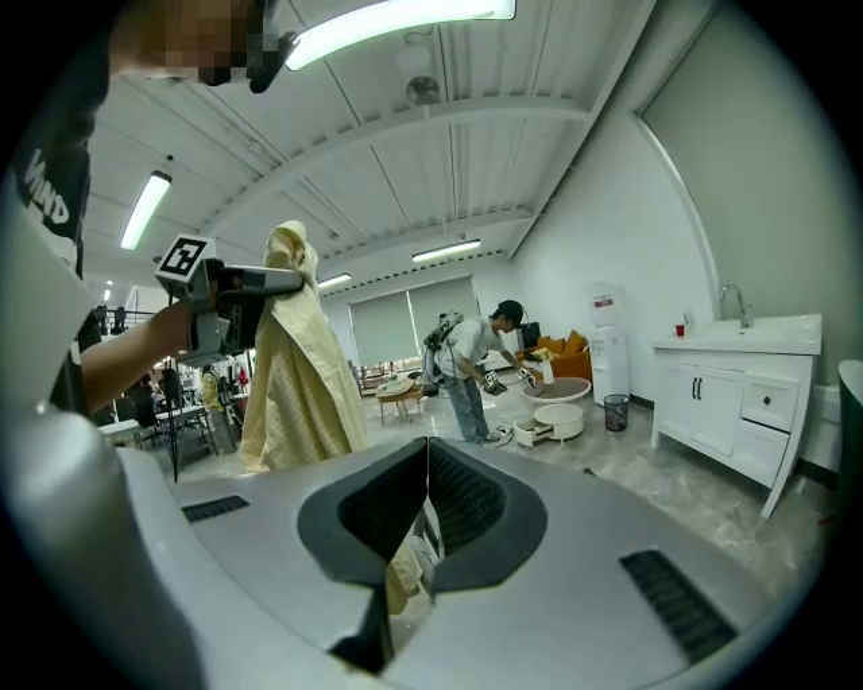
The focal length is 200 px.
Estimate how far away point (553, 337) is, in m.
3.387
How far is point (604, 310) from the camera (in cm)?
171.3
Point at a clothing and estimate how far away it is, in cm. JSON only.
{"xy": [472, 338], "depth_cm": 152.6}
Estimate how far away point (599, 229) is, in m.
1.670
